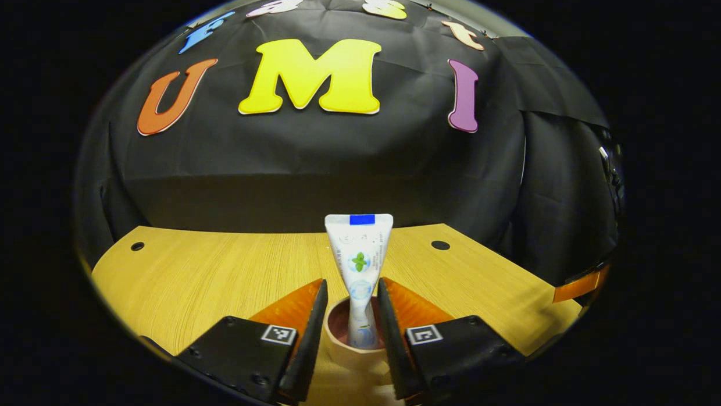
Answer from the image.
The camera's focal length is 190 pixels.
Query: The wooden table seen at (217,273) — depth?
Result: 25.6 cm
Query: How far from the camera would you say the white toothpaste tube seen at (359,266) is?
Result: 12.5 cm
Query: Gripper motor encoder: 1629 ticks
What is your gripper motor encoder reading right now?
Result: My gripper motor encoder reads 1629 ticks.
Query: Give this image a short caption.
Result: Gripper around a tube in a holder
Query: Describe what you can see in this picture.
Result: A white tube stands in a round holder between my gripper's two fingers, with a light wooden table below and colorful letters on a black cloth backdrop behind it.
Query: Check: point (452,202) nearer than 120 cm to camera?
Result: Yes
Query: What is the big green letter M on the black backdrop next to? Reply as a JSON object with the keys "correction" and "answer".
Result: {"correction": "The big letter M is yellow, not green.", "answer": "It is between an orange U and a purple I."}
